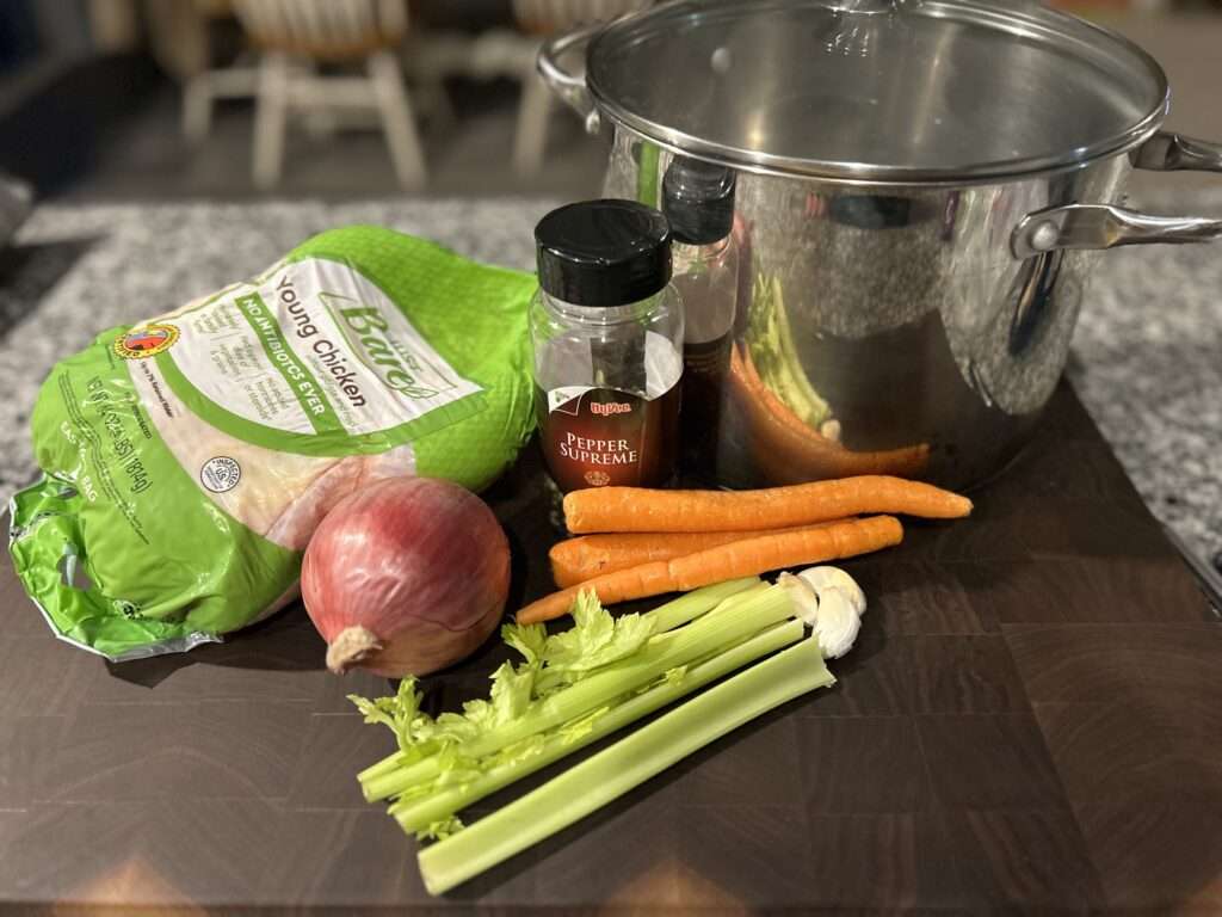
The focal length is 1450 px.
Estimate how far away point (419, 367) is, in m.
0.675
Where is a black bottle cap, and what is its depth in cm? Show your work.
Location: (603, 252)
Endpoints: (537, 254), (670, 251)
Size in the image = sqrt((670 - 537)^2 + (254 - 251)^2) = 133 px
Physical size ≈ 5.3 cm
Depth = focal length * physical size / size in the image = 1450 * 5.3 / 133 = 57.8 cm
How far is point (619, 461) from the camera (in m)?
0.635
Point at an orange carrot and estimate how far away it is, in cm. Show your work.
Location: (755, 508)
Endpoints: (565, 515), (964, 497)
Size in the image = sqrt((964 - 565)^2 + (515 - 497)^2) = 399 px
Physical size ≈ 17.9 cm
Depth = focal length * physical size / size in the image = 1450 * 17.9 / 399 = 65.1 cm
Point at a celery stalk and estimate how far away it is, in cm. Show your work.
Location: (608, 684)
Endpoints: (365, 795), (787, 597)
Size in the image = sqrt((787 - 365)^2 + (795 - 597)^2) = 466 px
Physical size ≈ 18.6 cm
Depth = focal length * physical size / size in the image = 1450 * 18.6 / 466 = 57.9 cm
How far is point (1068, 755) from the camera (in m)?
0.576
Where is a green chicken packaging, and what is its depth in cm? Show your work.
Location: (259, 431)
Endpoints: (20, 578), (526, 274)
Size in the image = sqrt((526 - 20)^2 + (578 - 274)^2) = 590 px
Physical size ≈ 25.6 cm
Depth = focal length * physical size / size in the image = 1450 * 25.6 / 590 = 62.9 cm
